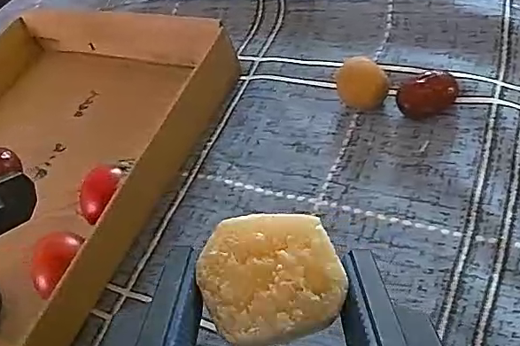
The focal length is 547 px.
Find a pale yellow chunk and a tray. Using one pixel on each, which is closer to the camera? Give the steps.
Pale yellow chunk: at (271, 294), depth: about 10.3 cm
Tray: at (163, 44), depth: about 33.7 cm
Depths: 10.3 < 33.7
Closer to the camera: pale yellow chunk
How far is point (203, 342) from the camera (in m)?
0.215
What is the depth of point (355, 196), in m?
0.240
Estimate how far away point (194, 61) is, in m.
0.331
